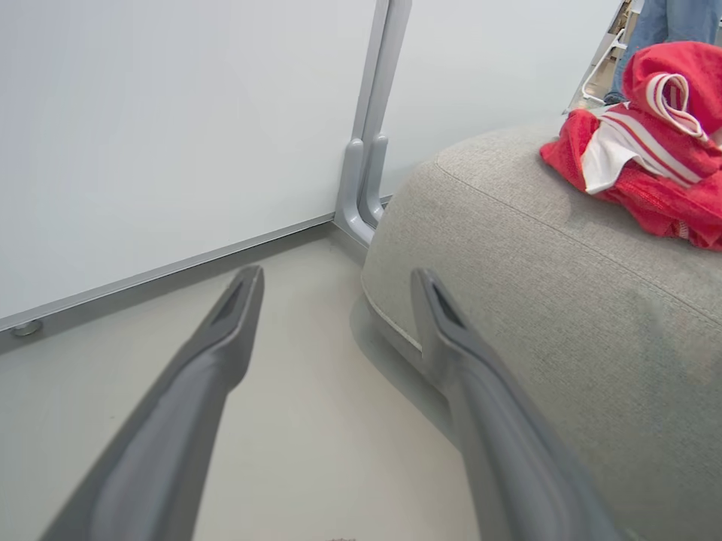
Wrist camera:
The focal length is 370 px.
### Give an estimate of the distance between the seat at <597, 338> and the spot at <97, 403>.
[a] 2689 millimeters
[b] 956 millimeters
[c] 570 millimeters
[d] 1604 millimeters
[c] 570 millimeters

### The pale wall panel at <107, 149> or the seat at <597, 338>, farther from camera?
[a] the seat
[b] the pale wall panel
[b] the pale wall panel

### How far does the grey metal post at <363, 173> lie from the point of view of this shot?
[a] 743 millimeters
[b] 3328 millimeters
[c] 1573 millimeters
[a] 743 millimeters

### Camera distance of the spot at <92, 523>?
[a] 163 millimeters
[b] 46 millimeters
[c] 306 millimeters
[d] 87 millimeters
[b] 46 millimeters

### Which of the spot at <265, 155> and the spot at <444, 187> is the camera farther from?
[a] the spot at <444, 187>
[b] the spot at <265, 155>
[b] the spot at <265, 155>

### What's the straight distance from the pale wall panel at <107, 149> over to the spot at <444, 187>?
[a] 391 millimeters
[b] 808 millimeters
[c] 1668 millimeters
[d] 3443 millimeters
[a] 391 millimeters

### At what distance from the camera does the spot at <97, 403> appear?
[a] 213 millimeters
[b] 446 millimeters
[b] 446 millimeters

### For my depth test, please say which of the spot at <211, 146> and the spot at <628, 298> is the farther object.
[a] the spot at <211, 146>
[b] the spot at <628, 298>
[a] the spot at <211, 146>

